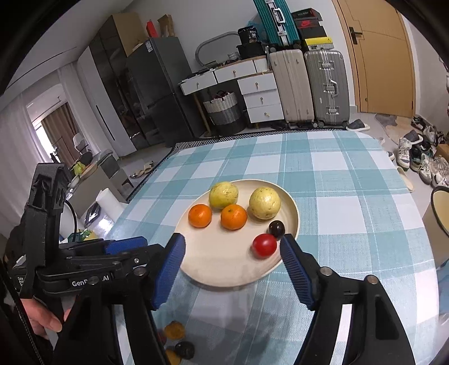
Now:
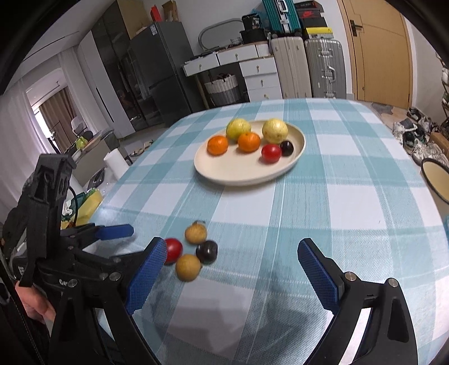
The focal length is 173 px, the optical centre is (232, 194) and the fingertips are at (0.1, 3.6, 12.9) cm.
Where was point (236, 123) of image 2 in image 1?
[219, 191]
